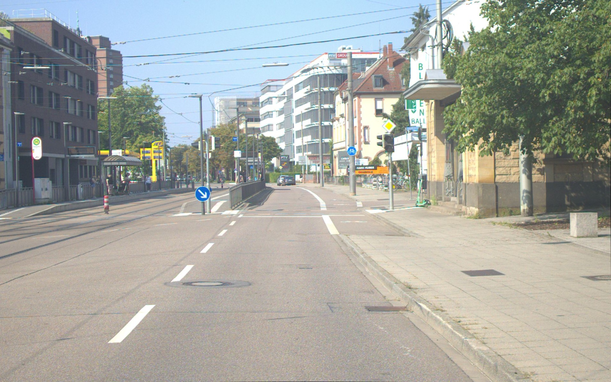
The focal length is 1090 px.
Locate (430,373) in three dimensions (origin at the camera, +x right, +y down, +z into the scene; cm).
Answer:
(102, 148, 871)

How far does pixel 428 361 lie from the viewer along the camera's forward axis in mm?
9343

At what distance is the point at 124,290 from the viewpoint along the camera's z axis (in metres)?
15.1

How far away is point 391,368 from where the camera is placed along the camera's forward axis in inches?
354

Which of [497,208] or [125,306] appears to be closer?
[125,306]

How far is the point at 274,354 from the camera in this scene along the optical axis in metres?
9.64

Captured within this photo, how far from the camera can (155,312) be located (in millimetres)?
12599

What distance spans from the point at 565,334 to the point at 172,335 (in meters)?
3.80

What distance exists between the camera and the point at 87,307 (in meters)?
13.0

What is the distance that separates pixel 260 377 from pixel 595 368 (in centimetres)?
256

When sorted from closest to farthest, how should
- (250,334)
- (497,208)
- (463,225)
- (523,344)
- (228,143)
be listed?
(523,344)
(250,334)
(463,225)
(497,208)
(228,143)

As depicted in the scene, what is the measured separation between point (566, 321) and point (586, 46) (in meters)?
14.4

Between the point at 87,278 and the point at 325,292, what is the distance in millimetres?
4172

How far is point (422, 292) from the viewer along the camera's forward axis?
14.0 meters

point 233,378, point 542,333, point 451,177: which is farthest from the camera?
point 451,177

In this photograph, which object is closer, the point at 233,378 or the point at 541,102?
the point at 233,378

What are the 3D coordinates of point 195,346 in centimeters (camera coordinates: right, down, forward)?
(-101, 148, 1017)

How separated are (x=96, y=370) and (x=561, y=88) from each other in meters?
17.4

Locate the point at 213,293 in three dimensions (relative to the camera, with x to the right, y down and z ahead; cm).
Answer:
(-121, 141, 1461)

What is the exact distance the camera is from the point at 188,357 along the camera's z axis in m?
9.42

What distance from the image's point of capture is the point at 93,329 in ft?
37.3

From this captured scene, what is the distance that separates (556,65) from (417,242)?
5139 mm

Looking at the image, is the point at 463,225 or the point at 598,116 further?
the point at 463,225
